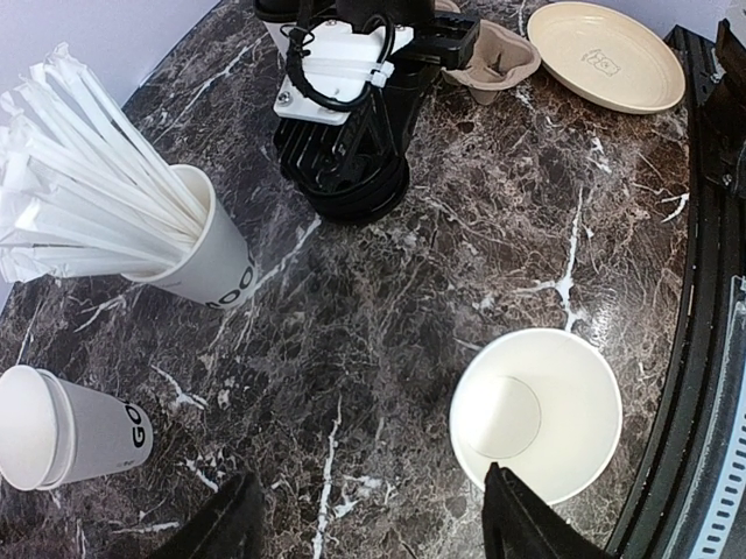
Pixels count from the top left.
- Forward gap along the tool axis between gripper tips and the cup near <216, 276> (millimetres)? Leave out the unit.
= 185
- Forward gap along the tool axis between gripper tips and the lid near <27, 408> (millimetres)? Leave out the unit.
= 72
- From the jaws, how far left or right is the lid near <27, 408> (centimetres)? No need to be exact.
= left by 22
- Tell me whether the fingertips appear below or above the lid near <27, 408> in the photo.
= below
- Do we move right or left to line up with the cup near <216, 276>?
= left
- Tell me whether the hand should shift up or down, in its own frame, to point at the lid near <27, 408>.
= down
